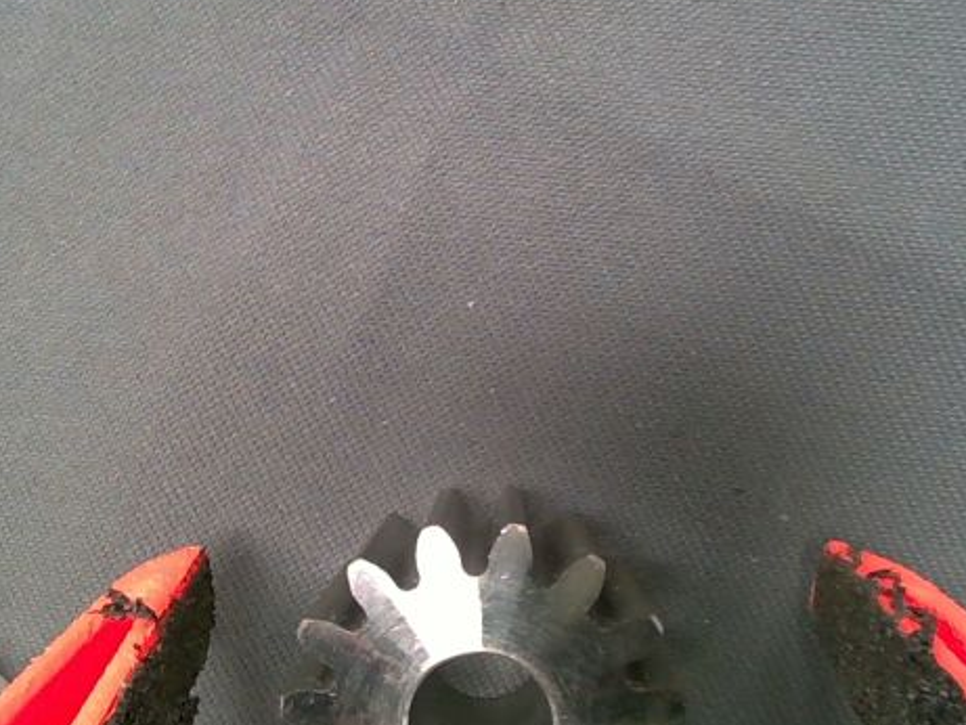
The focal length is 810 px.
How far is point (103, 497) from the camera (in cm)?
10.8
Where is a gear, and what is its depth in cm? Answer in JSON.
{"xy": [487, 717], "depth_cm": 9.6}
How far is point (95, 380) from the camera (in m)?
0.107
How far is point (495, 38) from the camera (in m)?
0.103
